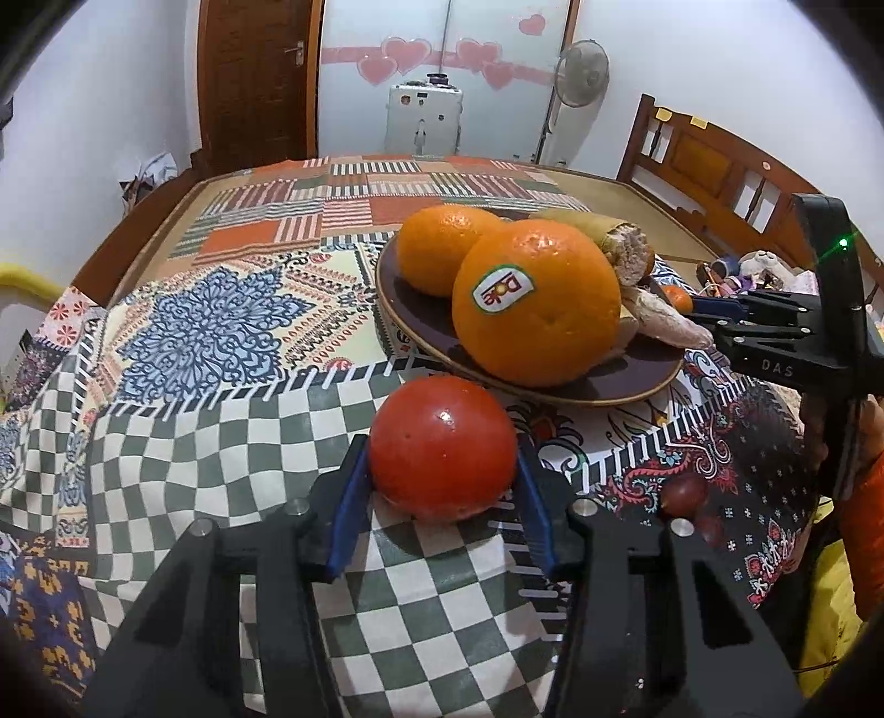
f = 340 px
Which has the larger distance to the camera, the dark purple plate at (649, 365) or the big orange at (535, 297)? dark purple plate
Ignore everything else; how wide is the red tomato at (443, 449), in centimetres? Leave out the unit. 4.4
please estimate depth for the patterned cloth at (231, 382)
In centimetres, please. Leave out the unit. 14.6
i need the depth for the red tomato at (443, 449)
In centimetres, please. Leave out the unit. 8.8
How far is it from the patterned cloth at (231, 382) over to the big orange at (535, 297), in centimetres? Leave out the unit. 14.5
